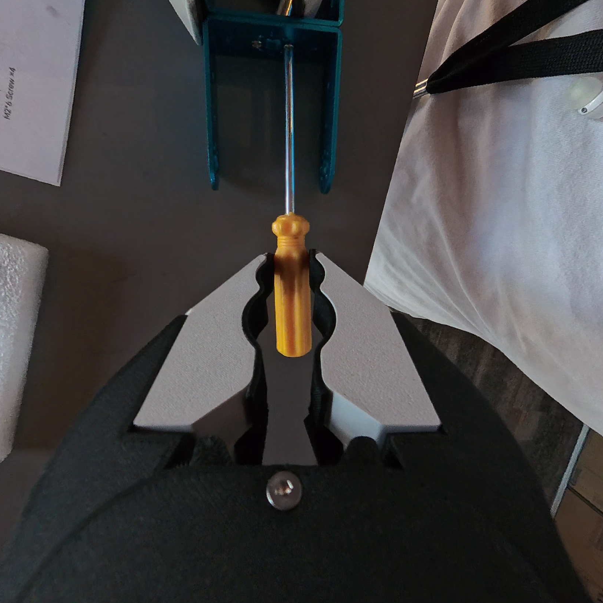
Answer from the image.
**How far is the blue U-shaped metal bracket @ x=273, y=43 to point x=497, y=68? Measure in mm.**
About 124 millimetres.

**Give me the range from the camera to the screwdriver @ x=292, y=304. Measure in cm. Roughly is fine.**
About 14 centimetres.

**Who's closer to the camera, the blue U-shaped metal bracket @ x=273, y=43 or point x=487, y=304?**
The blue U-shaped metal bracket @ x=273, y=43.

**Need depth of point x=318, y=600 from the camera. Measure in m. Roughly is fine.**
About 0.04 metres.

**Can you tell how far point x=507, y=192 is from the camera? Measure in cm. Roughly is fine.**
About 17 centimetres.

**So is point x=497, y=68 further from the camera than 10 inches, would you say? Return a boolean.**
False

